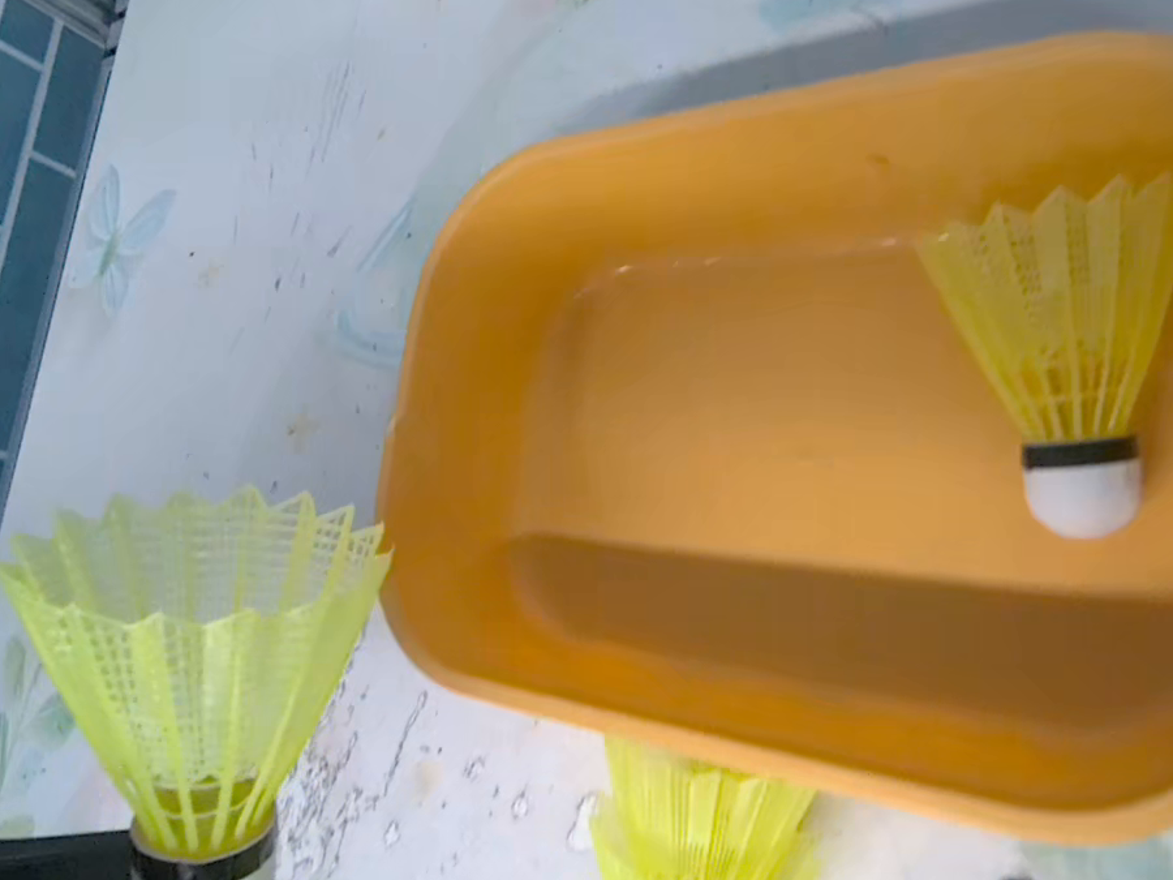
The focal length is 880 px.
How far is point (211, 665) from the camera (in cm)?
14.5
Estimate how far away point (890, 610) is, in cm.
25.8
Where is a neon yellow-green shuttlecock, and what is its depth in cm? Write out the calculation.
Pixel: (707, 818)
Edge pixels: (613, 801), (791, 850)
Size in the image = sqrt((791 - 613)^2 + (850 - 801)^2) = 185 px
Physical size ≈ 4.8 cm
Depth = focal length * physical size / size in the image = 880 * 4.8 / 185 = 22.8 cm
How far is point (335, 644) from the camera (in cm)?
16.0
